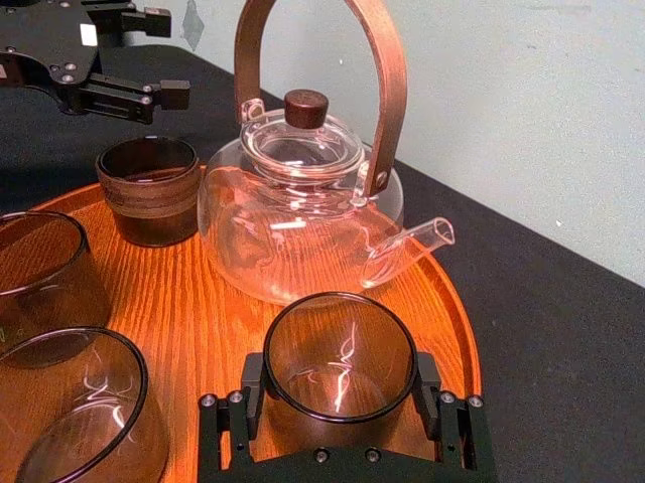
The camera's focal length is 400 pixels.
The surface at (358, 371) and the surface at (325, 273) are 63 mm apart.
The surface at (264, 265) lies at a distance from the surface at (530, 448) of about 179 mm.
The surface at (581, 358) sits 260 mm from the camera.
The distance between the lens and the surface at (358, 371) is 205 mm.
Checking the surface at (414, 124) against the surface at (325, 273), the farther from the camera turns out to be the surface at (414, 124).
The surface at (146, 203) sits 273 mm from the camera.
